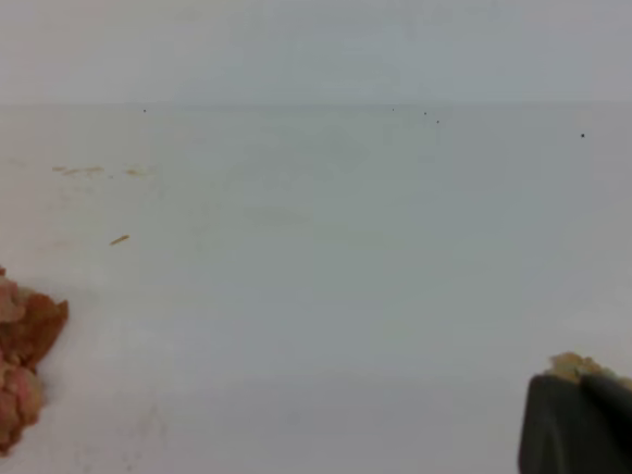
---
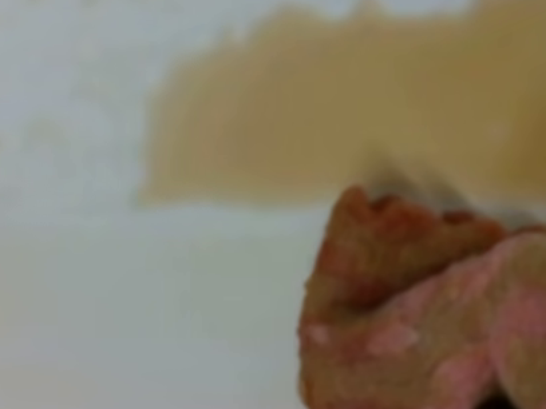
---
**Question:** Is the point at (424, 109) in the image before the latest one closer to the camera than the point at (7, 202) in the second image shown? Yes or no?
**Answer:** No.

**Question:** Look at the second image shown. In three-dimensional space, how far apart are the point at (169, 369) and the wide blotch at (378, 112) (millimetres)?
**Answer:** 56

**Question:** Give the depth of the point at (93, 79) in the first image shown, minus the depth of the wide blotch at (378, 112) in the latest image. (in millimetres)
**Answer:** 446

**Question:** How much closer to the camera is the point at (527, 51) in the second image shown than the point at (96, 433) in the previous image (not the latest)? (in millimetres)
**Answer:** 173

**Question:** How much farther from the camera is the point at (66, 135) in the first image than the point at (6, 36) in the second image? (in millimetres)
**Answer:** 405

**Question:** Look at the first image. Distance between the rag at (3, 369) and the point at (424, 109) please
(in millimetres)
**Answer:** 420

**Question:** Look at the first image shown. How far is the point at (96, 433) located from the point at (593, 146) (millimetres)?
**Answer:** 455

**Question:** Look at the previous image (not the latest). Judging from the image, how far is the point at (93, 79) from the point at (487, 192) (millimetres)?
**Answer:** 349

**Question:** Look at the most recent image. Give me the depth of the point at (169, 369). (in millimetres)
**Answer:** 141

